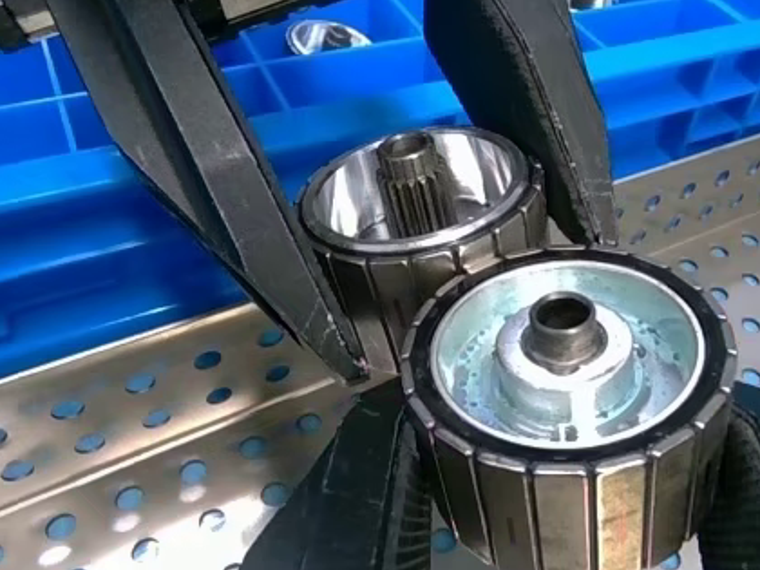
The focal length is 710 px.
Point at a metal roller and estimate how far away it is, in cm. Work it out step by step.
Position in the image: (567, 373)
Edges: (433, 459), (735, 364)
Apparent span = √((735 - 433)² + (459 - 364)²) = 317 px
True span ≈ 3.3 cm
Distance = focal length · true span / apparent span = 710 · 3.3 / 317 = 7.4 cm
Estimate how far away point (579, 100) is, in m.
0.10
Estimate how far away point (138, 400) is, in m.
0.16
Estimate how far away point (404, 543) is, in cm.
6.9
